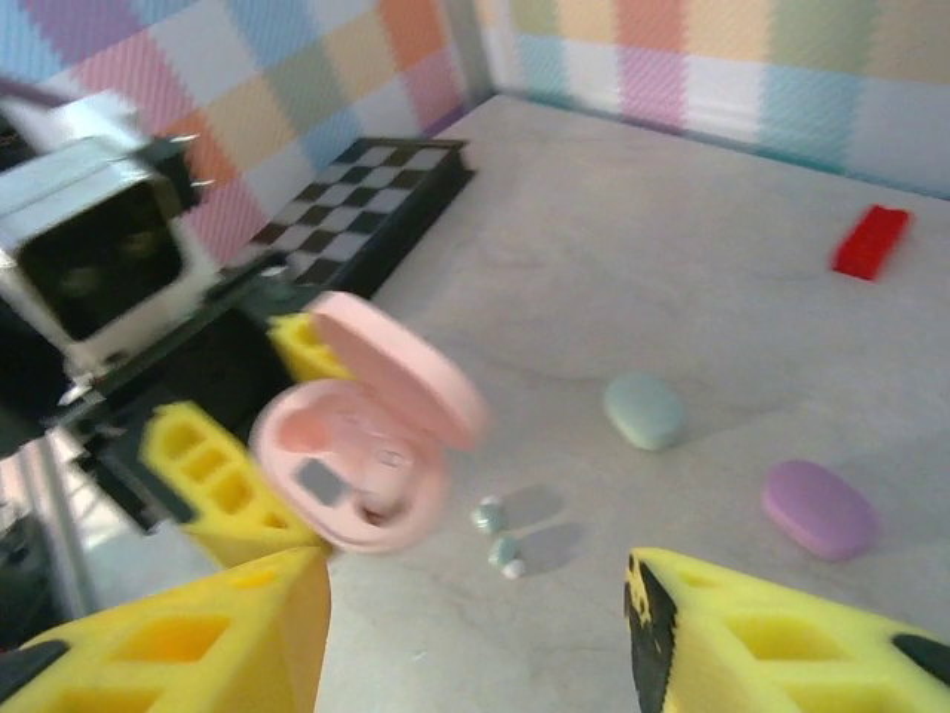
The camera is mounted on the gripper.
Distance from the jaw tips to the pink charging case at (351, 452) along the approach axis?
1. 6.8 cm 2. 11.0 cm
1.
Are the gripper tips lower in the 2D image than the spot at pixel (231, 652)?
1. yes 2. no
2.
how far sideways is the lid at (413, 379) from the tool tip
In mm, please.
15 mm left
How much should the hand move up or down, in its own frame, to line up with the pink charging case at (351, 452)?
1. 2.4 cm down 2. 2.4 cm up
1.
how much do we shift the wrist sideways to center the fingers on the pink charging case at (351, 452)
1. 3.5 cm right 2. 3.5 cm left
2.
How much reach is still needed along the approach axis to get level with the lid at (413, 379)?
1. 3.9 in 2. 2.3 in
2.
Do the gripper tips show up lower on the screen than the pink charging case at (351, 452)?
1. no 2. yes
2.
